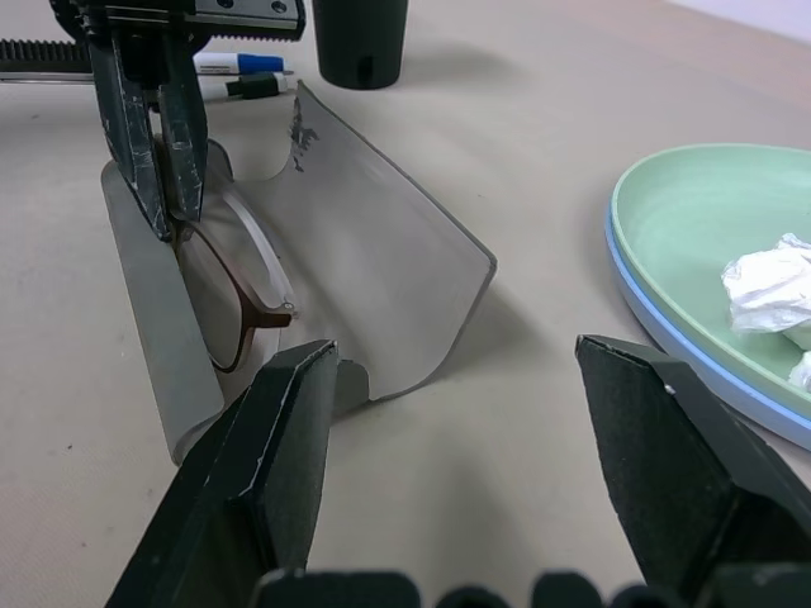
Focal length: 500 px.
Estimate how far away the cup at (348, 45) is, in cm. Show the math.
Actual size ≈ 5.0 cm
Edge pixels: (317, 45), (402, 45)
Apparent size = 402 - 317 = 85 px
Distance = focal length × actual size / apparent size = 500 × 5.0 / 85 = 29.4 cm
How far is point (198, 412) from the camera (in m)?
0.118
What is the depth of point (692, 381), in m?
0.072
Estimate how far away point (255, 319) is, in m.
0.149
